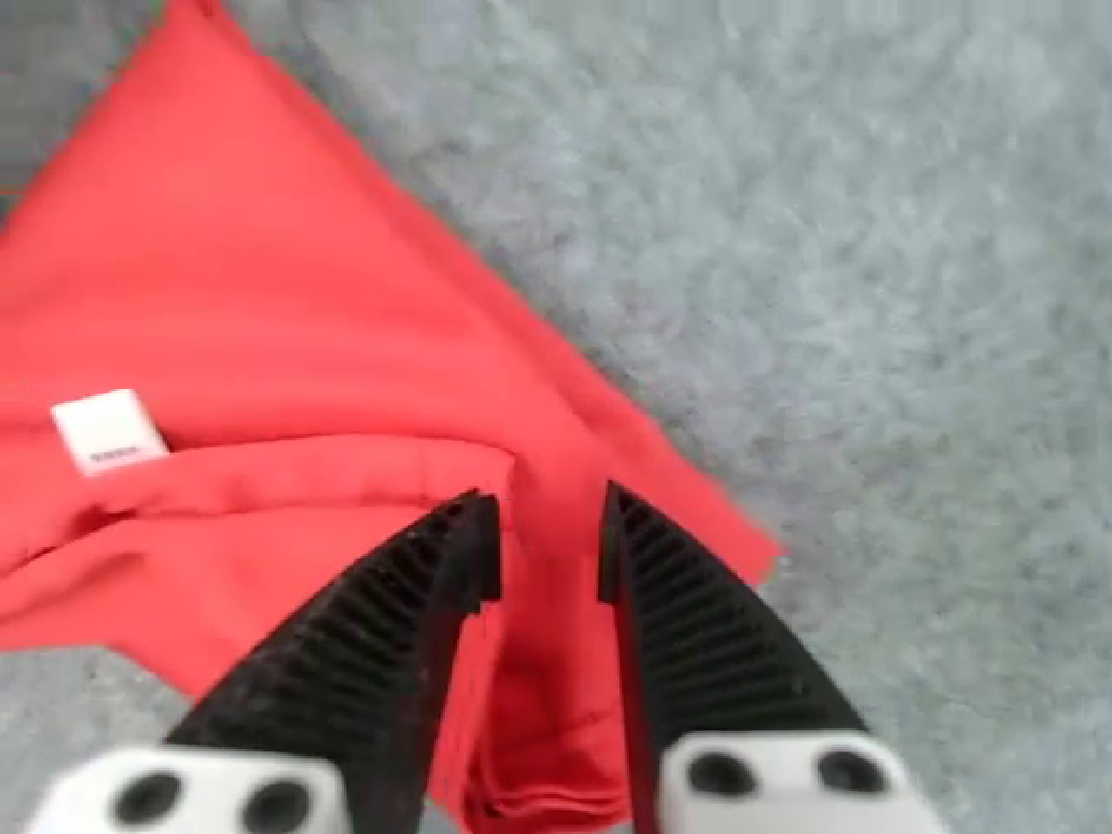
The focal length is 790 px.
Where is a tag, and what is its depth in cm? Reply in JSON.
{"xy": [110, 430], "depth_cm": 15.7}
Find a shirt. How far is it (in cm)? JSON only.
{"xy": [263, 400], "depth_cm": 15.3}
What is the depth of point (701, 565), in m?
0.113
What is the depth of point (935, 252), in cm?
17.0
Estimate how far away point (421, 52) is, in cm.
15.4
